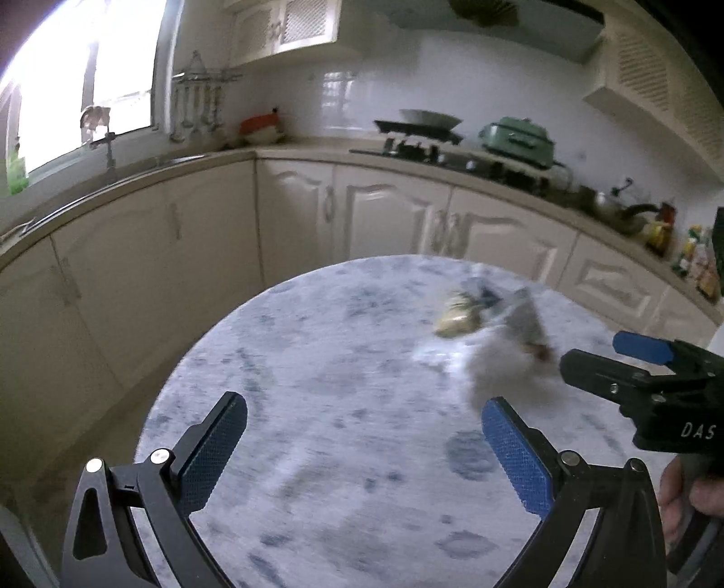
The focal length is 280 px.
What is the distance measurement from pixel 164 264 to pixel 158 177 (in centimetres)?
31.6

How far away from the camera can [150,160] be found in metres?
0.99

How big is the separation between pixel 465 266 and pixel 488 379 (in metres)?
0.23

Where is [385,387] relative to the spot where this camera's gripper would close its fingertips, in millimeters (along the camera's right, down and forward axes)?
(18, 23, 89)

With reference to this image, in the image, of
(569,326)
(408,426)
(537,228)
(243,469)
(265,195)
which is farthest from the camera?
(265,195)

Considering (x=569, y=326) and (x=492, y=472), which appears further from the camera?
(x=569, y=326)

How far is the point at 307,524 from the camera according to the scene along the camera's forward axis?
0.13m

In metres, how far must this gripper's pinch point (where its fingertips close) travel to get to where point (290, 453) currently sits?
0.08

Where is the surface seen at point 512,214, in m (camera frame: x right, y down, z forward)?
(0.444, -0.293, 0.728)

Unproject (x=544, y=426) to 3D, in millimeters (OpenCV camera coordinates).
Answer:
(151, 93, 191)

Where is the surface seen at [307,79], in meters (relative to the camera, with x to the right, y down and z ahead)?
(-0.323, -1.382, 1.254)

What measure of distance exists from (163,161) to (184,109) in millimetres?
323

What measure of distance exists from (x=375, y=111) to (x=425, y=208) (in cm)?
80.9

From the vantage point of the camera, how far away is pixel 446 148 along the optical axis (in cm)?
82.7

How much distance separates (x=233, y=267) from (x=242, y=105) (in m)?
1.10

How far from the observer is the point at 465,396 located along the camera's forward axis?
21.7 centimetres

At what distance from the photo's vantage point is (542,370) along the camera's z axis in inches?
9.63

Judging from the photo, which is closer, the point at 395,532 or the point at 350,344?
the point at 395,532

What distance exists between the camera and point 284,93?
1354 millimetres

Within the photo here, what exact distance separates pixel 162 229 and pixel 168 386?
87.2 cm

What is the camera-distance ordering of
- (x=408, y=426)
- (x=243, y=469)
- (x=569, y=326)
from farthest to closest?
(x=569, y=326), (x=408, y=426), (x=243, y=469)

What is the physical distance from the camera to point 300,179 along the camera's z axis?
1.00 meters

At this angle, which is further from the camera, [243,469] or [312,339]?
[312,339]

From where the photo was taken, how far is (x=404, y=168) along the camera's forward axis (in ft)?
2.65

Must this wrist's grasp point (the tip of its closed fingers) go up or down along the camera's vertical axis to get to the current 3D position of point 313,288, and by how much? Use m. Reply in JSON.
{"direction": "up", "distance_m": 0.064}

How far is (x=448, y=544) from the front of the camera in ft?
0.40

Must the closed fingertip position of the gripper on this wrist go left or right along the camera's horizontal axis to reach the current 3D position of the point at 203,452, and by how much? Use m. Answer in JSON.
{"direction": "left", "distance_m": 0.049}
